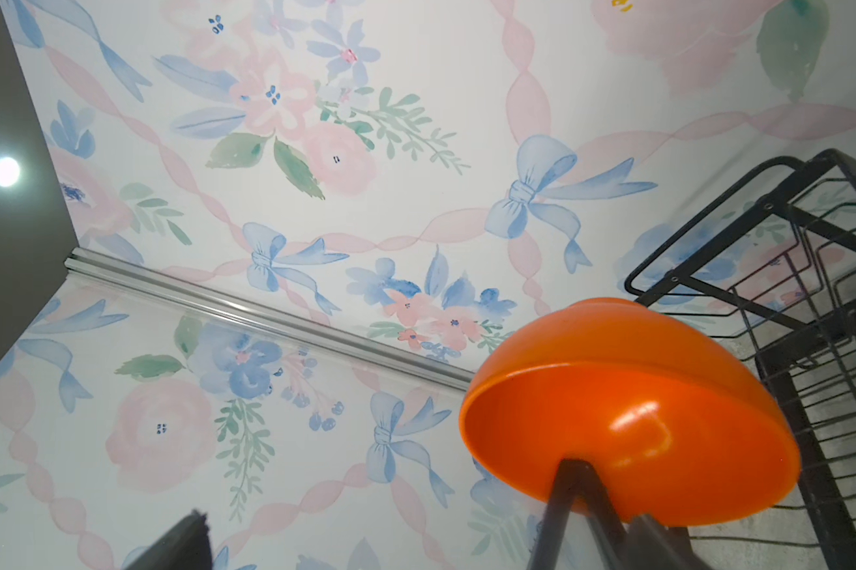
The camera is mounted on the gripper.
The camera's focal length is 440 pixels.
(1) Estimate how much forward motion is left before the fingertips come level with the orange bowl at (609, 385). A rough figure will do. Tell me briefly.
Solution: 4 inches from the fingertips.
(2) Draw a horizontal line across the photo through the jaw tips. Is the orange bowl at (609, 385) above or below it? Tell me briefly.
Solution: The orange bowl at (609, 385) appears above the jaw tips in the photo.
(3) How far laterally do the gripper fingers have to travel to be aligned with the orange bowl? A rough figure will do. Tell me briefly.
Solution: Looks like 4 inches right.
